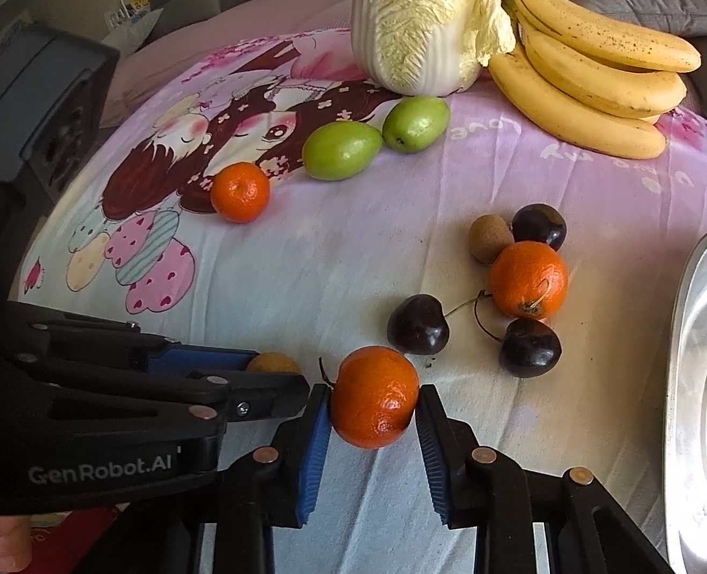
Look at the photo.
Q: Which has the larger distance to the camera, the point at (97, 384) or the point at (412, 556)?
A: point at (412, 556)
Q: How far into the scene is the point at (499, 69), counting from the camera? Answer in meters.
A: 0.190
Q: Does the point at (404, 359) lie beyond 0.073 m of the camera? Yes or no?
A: Yes
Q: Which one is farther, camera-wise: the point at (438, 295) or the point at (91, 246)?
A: point at (91, 246)
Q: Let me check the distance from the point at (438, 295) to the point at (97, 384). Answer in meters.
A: 0.148
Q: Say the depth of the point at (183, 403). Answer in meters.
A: 0.079
